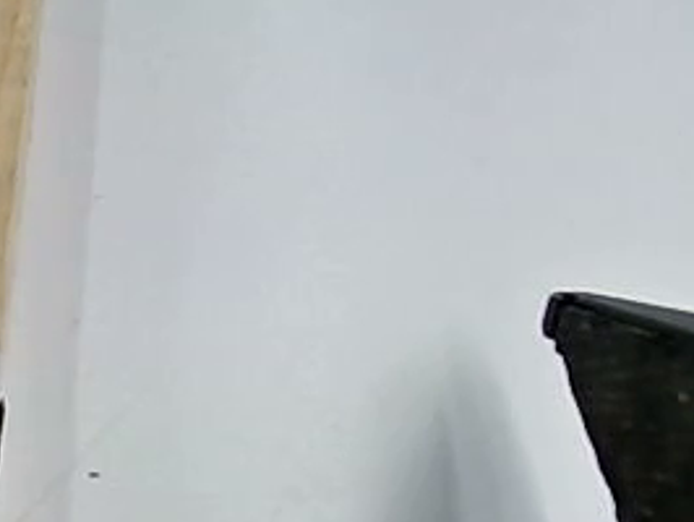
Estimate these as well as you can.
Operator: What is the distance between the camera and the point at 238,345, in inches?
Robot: 4.6 inches.
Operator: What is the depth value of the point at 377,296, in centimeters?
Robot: 12.7 centimeters.
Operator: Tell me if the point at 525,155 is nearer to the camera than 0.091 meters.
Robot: No.
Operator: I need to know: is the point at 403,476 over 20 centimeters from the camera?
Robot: No.
